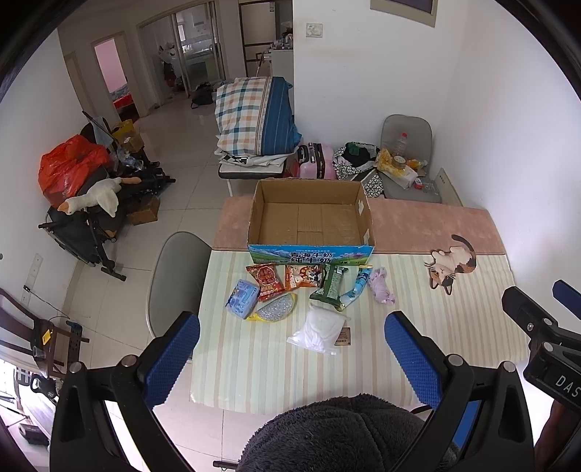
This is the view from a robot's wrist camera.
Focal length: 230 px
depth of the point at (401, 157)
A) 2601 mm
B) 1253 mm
B

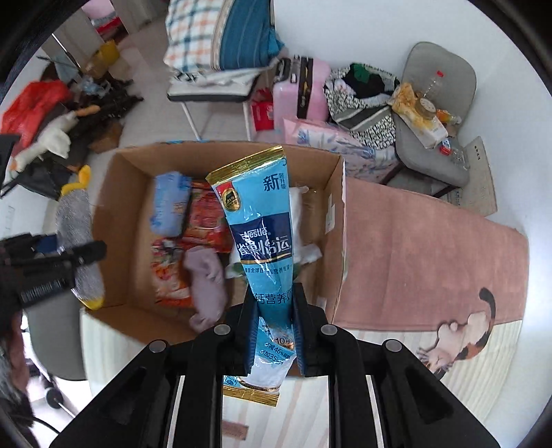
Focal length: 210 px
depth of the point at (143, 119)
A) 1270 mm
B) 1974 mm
A

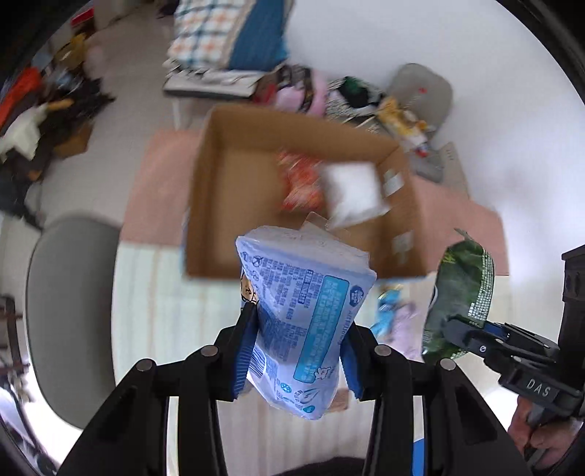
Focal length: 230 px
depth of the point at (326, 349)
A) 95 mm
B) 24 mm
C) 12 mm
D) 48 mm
A

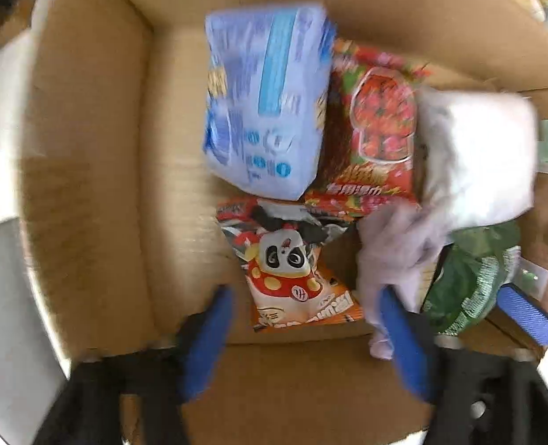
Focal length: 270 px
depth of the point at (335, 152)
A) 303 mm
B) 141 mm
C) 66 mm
B

